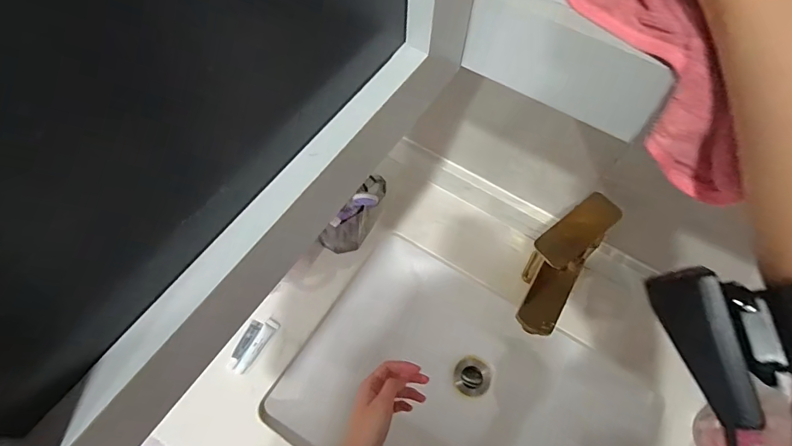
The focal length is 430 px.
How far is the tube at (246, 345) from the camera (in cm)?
55.3
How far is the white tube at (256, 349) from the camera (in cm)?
55.2
